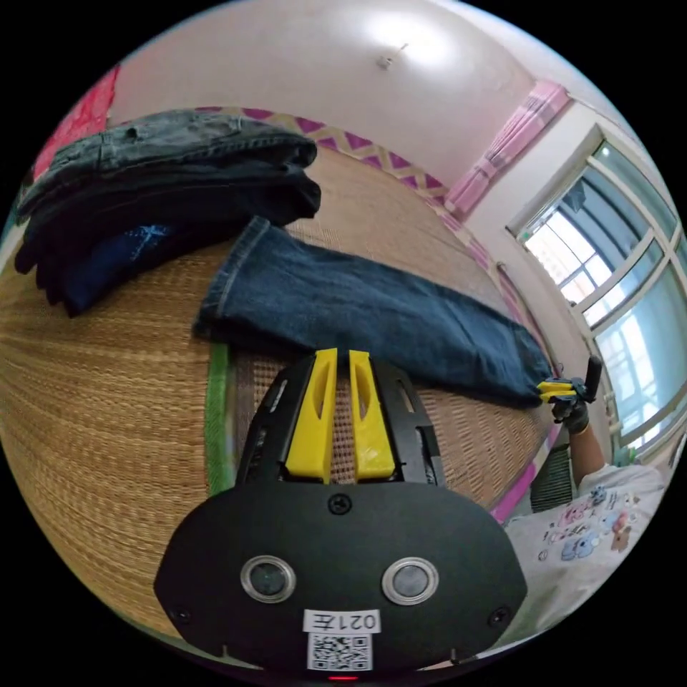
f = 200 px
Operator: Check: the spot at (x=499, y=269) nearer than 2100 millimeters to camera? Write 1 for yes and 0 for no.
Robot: 1
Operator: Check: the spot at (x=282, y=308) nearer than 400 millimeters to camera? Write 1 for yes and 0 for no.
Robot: 1
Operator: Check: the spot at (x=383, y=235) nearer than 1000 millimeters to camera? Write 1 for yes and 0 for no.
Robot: 1
